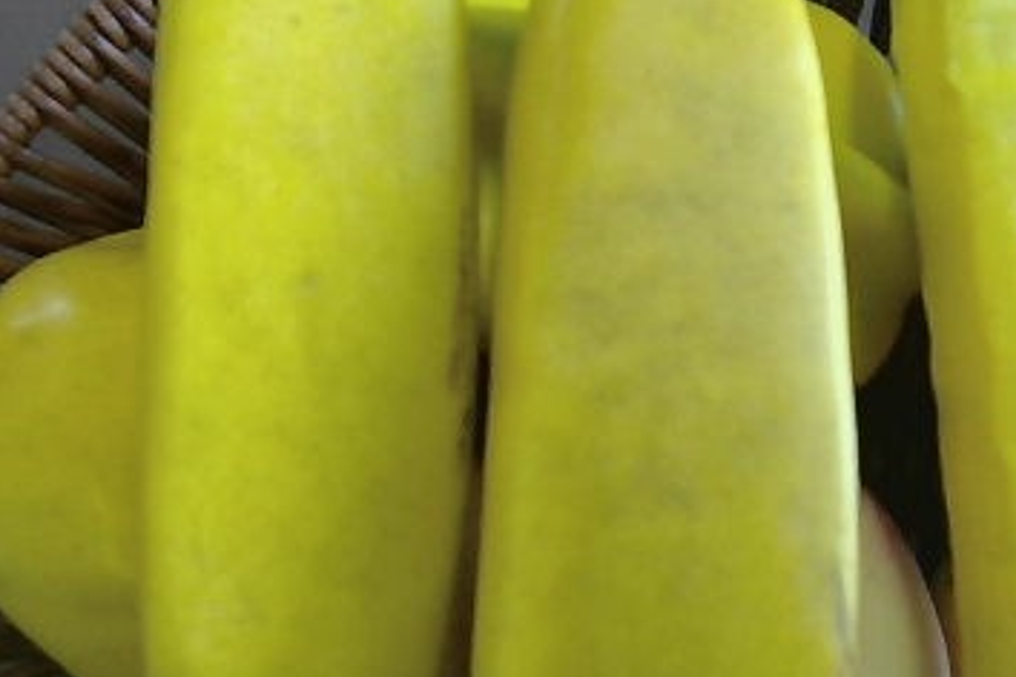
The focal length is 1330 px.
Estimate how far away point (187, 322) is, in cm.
14.1
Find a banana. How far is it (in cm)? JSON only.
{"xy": [670, 486], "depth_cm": 11.6}
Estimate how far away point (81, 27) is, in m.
0.218
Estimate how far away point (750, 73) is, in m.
0.124
